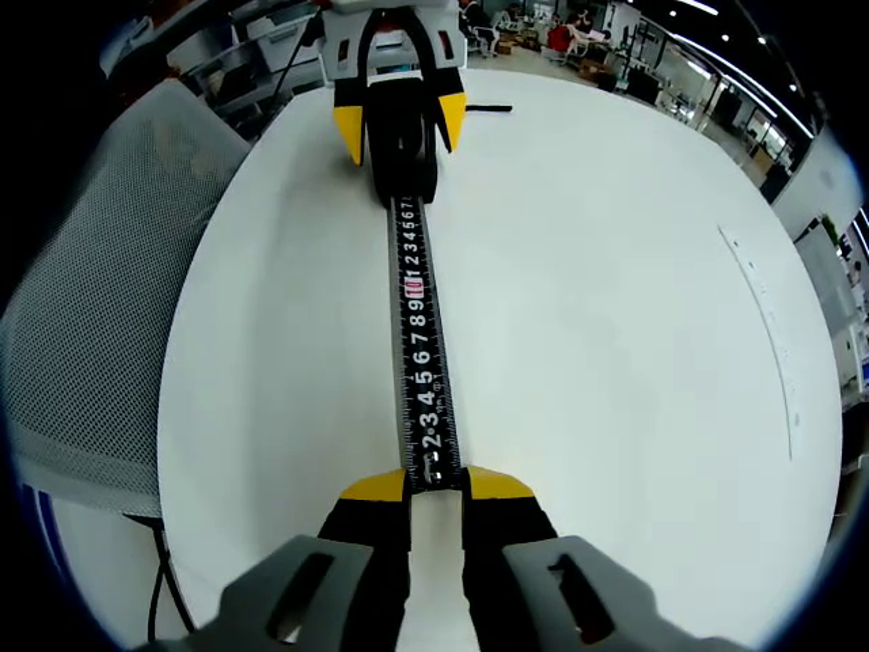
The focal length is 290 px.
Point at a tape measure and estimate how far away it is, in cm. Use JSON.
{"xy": [427, 420], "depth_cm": 12.3}
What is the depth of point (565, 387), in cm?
13.8
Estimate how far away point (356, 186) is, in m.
0.202
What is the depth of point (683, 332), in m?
0.150
